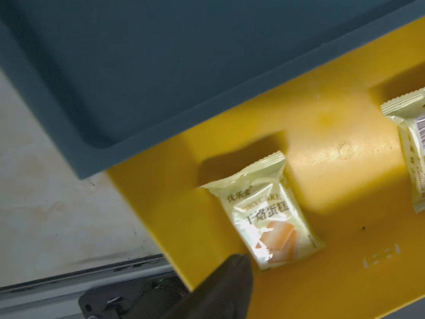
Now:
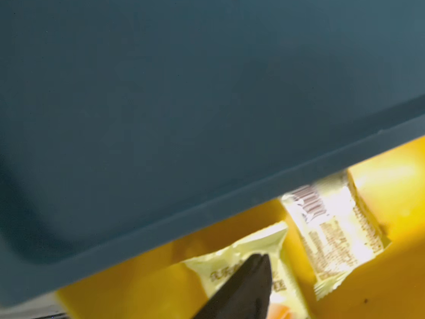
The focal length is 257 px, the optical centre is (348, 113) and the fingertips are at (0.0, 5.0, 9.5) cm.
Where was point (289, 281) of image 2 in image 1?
[290, 203]
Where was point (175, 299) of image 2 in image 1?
[204, 216]
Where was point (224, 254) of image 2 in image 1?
[237, 181]
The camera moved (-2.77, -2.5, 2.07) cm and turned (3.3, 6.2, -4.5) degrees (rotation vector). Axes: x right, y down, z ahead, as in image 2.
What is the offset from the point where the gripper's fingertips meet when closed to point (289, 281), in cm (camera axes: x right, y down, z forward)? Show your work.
In image 1: (290, 203)
Lens distortion: small
Corrected for the turn = (290, 203) rotated by (-3.3, -6.2, 4.5) degrees = (250, 217)
Shift in y = 217 - 281 = -64 px
Pixels from centre = 217 - 113 = 104 px
Depth = (focal length * move down - pixels from centre * move ahead) / shift = (257 * (-2.5) - 104 * 2.07) / (-64) = (-642.5 - 215.28) / (-64) = -857.78 / (-64) = 13.4 cm
Right of the camera ~ -3.1 cm
Down from the camera ~ 8.2 cm
From the fingertips = (right, down, depth) - fingertips = (-3.1, 8.2, 13.4) - (0.0, 5.0, 9.5) = (-3.1, 3.2, 3.9) cm
Would the fingertips close on that exact spot? no
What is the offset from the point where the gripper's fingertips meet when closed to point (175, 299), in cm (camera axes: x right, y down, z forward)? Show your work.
In image 1: (204, 216)
Lens distortion: small
Corrected for the turn = (204, 216) rotated by (-3.3, -6.2, 4.5) degrees = (151, 228)
Shift in y = 228 - 299 = -71 px
Pixels from centre = 228 - 113 = 115 px
Depth = (focal length * move down - pixels from centre * move ahead) / shift = (257 * (-2.5) - 115 * 2.07) / (-71) = (-642.5 - 238.05) / (-71) = -880.55 / (-71) = 12.4 cm
Right of the camera ~ -8.5 cm
Down from the camera ~ 8.4 cm
From the fingertips = (right, down, depth) - fingertips = (-8.5, 8.4, 12.4) - (0.0, 5.0, 9.5) = (-8.5, 3.4, 2.9) cm
Would the fingertips close on that exact spot? no
